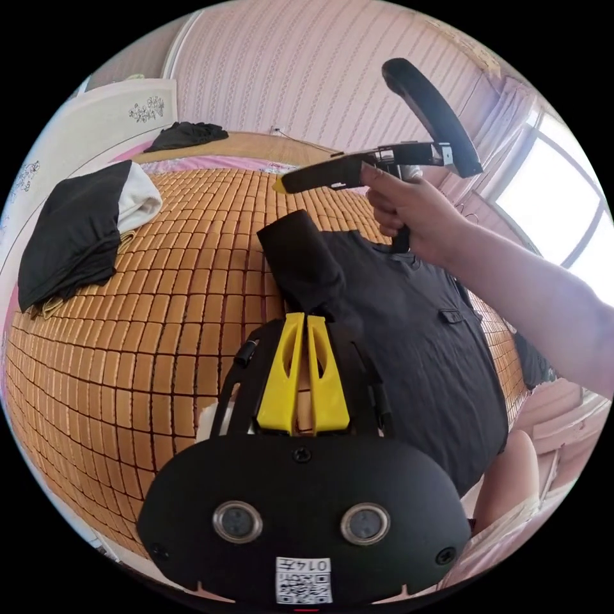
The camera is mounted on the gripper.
- How far away from the viewer does point column 355, row 293 sit? (in cm) Format: JSON
- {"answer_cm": 27.3}
- Compare point column 448, row 359 with point column 361, row 212: which one is closer to the camera? Format: JSON
- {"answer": "point column 448, row 359"}
- Point column 332, row 196 is further than point column 237, row 310 by how much? (in cm) Format: JSON
- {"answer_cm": 26.9}
- How far is point column 411, row 337 from point column 355, row 293? (in cm) Format: JSON
- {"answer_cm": 11.7}
